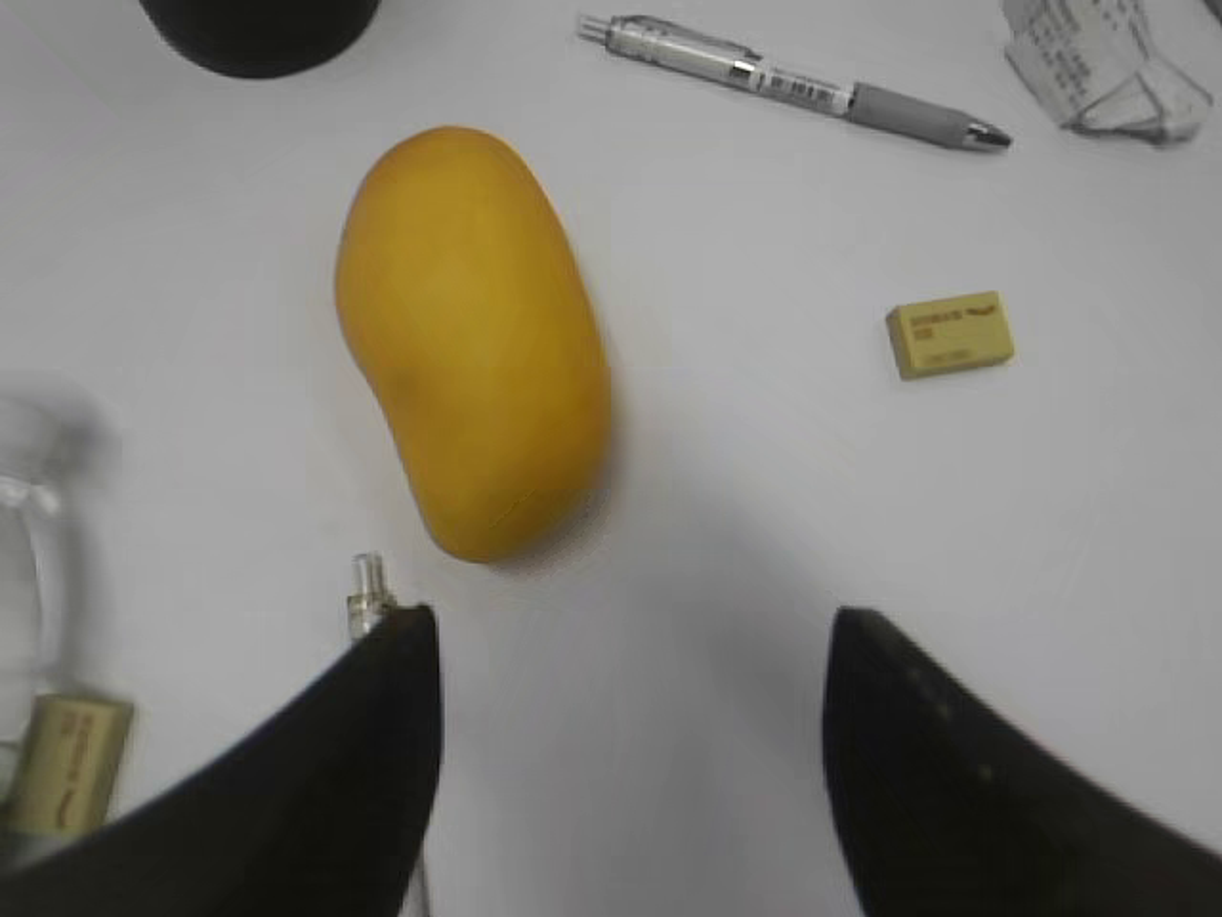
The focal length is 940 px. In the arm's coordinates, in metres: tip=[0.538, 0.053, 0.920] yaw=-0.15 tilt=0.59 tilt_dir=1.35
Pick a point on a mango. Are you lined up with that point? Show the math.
Mango: pixel (468, 323)
Where the gripper would land: (596, 667)
Offset right in the picture: about -0.034 m
Offset up in the picture: about 0.082 m
Picture right, in the arm's axes = (cos(yaw), sin(yaw)) = (cos(-0.15), sin(-0.15)) = (0.989, -0.149)
Picture up, in the arm's axes = (-sin(yaw), cos(yaw)) = (0.149, 0.989)
Move = offset right * picture right + offset up * picture up = -0.034 * (0.989, -0.149) + 0.082 * (0.149, 0.989) = (-0.021, 0.086) m
Target = tip + move = (0.538, 0.053) + (-0.021, 0.086) = (0.517, 0.139) m
Distance to move = sqrt((-0.021)^2 + 0.086^2) = 0.089 m
Lined up (within 0.02 m)? 0.089 >= 0.02, so no
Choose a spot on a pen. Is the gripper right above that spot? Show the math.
Pen: pixel (646, 39)
Where the gripper would land: (596, 667)
Offset right in the picture: about 0.013 m
Offset up in the picture: about 0.193 m
Picture right, in the arm's axes = (cos(yaw), sin(yaw)) = (cos(-0.15), sin(-0.15)) = (0.989, -0.149)
Picture up, in the arm's axes = (-sin(yaw), cos(yaw)) = (0.149, 0.989)
Move = offset right * picture right + offset up * picture up = 0.013 * (0.989, -0.149) + 0.193 * (0.149, 0.989) = (0.042, 0.189) m
Target = tip + move = (0.538, 0.053) + (0.042, 0.189) = (0.580, 0.242) m
Distance to move = sqrt(0.042^2 + 0.189^2) = 0.194 m
Lined up (within 0.02 m)? 0.194 >= 0.02, so no
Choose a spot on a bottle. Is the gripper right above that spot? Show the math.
Bottle: pixel (231, 37)
Where the gripper would land: (596, 667)
Offset right in the picture: about -0.113 m
Offset up in the picture: about 0.183 m
Picture right, in the arm's axes = (cos(yaw), sin(yaw)) = (cos(-0.15), sin(-0.15)) = (0.989, -0.149)
Picture up, in the arm's axes = (-sin(yaw), cos(yaw)) = (0.149, 0.989)
Move = offset right * picture right + offset up * picture up = -0.113 * (0.989, -0.149) + 0.183 * (0.149, 0.989) = (-0.084, 0.198) m
Target = tip + move = (0.538, 0.053) + (-0.084, 0.198) = (0.454, 0.251) m
Distance to move = sqrt((-0.084)^2 + 0.198^2) = 0.215 m
Lined up (within 0.02 m)? 0.215 >= 0.02, so no
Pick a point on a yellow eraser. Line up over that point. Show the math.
Yellow eraser: pixel (944, 335)
Where the gripper would land: (596, 667)
Offset right in the picture: about 0.102 m
Offset up in the picture: about 0.096 m
Picture right, in the arm's axes = (cos(yaw), sin(yaw)) = (cos(-0.15), sin(-0.15)) = (0.989, -0.149)
Picture up, in the arm's axes = (-sin(yaw), cos(yaw)) = (0.149, 0.989)
Move = offset right * picture right + offset up * picture up = 0.102 * (0.989, -0.149) + 0.096 * (0.149, 0.989) = (0.115, 0.080) m
Target = tip + move = (0.538, 0.053) + (0.115, 0.080) = (0.653, 0.133) m
Distance to move = sqrt(0.115^2 + 0.080^2) = 0.140 m
Lined up before moving (within 0.02 m)? 0.140 >= 0.02, so no
